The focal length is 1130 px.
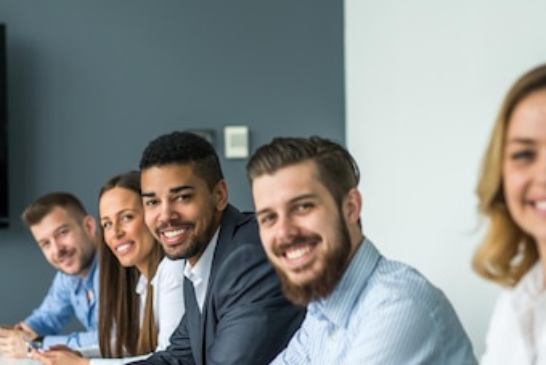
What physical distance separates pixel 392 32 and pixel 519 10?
3.36ft

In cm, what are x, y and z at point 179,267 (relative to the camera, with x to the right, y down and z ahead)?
(-28, 26, 339)

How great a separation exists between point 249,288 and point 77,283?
6.73 feet

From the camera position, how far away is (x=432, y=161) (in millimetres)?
5132

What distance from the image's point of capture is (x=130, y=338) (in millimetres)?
3651

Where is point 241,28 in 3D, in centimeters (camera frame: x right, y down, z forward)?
(-16, -76, 557)

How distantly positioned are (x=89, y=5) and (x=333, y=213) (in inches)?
140

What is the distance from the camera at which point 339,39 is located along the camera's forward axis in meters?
5.72

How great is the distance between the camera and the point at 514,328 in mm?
1509

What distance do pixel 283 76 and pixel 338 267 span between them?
367cm

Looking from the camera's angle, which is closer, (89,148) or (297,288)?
(297,288)

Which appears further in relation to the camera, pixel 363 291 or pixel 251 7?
pixel 251 7

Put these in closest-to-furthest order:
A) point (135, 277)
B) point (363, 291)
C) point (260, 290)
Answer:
1. point (363, 291)
2. point (260, 290)
3. point (135, 277)

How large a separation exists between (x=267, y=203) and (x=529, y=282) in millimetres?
692

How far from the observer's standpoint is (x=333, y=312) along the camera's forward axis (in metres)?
2.03

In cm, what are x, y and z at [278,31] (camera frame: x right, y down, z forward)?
(3, -75, 563)

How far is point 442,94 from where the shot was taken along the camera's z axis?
506 centimetres

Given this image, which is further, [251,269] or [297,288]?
[251,269]

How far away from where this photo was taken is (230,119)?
18.2 feet

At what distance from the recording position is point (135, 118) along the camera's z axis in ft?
17.7

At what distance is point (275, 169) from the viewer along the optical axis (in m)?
2.10

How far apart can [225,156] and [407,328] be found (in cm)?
375

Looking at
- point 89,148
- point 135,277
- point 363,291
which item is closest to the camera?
point 363,291
